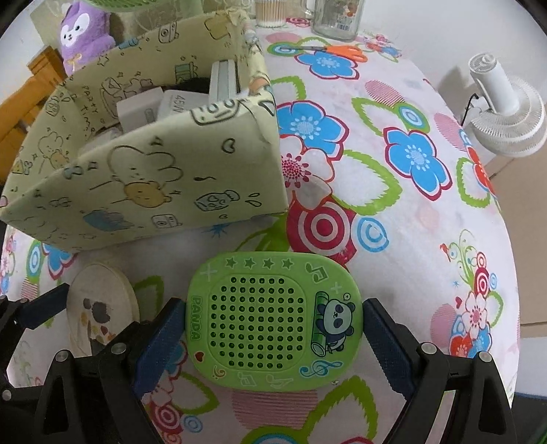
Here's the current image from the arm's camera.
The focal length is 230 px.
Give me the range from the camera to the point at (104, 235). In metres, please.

About 0.123 m

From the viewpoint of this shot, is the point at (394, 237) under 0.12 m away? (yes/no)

No

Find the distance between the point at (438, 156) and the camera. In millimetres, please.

About 185 mm

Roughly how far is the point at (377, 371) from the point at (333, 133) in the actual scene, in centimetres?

About 19.6 cm

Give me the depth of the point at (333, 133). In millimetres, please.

About 189 mm

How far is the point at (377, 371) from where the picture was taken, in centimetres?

About 11.9 cm

